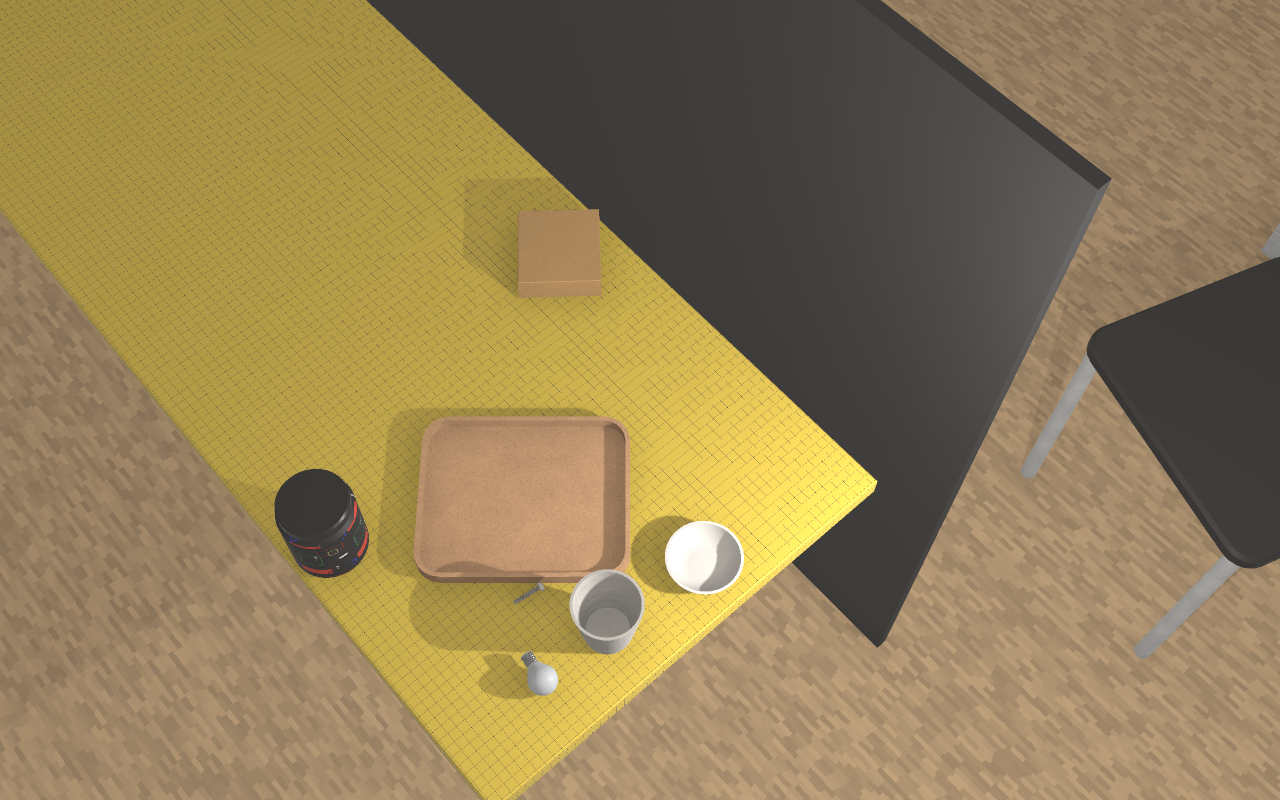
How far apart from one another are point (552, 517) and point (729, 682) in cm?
98.5

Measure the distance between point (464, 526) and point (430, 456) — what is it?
9.6cm

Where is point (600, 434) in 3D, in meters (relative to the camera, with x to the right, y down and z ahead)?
(-0.045, 0.039, 1.591)

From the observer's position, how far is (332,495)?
1434 mm

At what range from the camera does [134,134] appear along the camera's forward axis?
5.894ft

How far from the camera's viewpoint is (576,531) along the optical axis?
1.533 m

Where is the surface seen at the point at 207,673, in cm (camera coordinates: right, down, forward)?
(-74.6, 47.2, 242.1)

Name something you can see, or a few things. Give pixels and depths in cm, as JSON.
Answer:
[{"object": "cup", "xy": [607, 609], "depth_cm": 148.9}, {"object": "bulb", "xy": [539, 675], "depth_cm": 142.5}]

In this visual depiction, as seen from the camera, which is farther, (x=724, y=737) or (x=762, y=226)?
(x=724, y=737)

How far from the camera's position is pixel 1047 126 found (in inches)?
119.13

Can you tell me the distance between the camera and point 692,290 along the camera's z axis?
2.161 meters

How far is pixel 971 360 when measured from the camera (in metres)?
1.661

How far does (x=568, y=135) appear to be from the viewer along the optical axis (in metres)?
2.175

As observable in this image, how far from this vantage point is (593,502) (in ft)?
5.086

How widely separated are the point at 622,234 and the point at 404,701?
1006 millimetres

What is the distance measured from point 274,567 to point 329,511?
1.159 m

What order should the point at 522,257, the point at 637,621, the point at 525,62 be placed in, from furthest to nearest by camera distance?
1. the point at 525,62
2. the point at 522,257
3. the point at 637,621

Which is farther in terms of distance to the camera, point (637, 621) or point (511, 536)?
point (511, 536)
